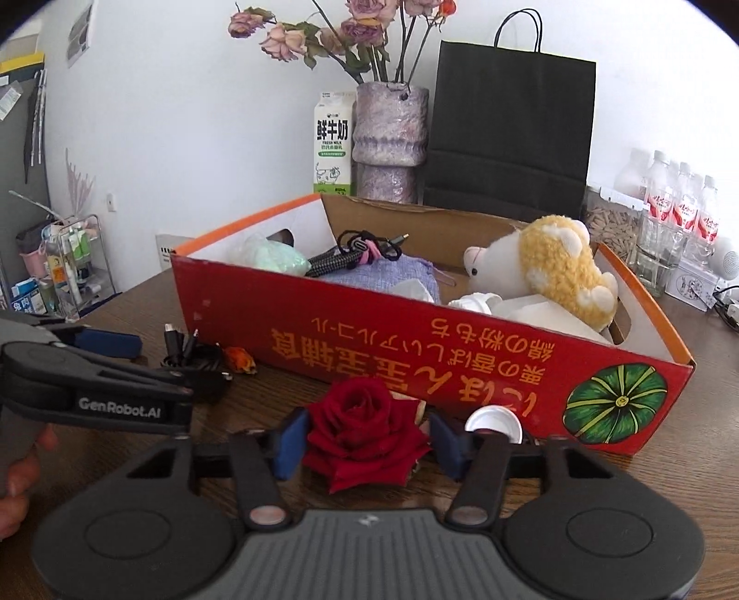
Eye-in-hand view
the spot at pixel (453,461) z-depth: 3.5 inches
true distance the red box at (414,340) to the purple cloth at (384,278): 4.3 inches
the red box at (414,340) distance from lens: 6.6 inches
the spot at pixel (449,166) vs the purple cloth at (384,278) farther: the spot at pixel (449,166)
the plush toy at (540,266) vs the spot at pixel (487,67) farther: the spot at pixel (487,67)
